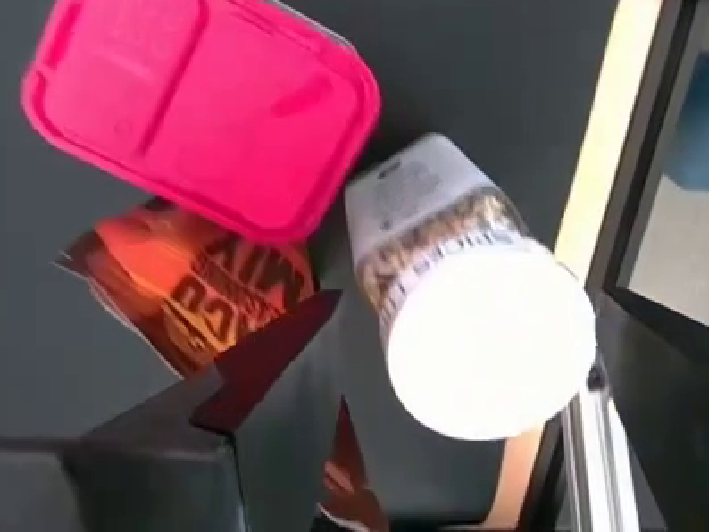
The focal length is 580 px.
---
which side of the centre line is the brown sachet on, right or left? Left.
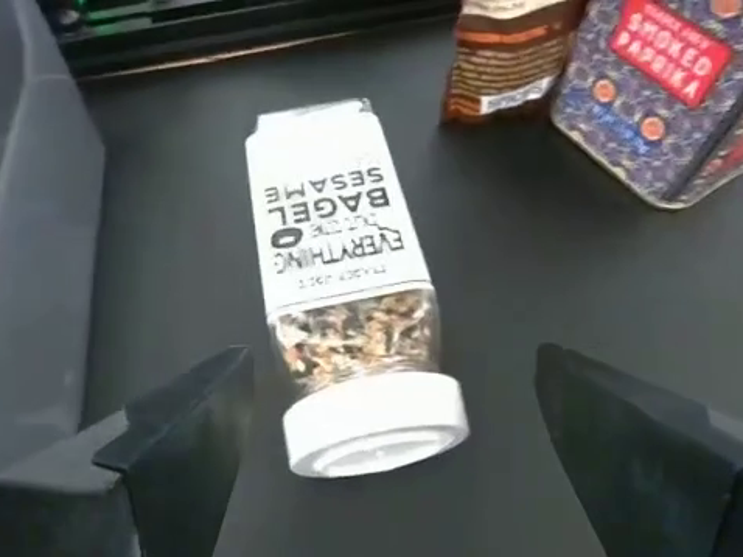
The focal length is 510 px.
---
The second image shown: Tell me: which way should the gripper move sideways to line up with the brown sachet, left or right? Right.
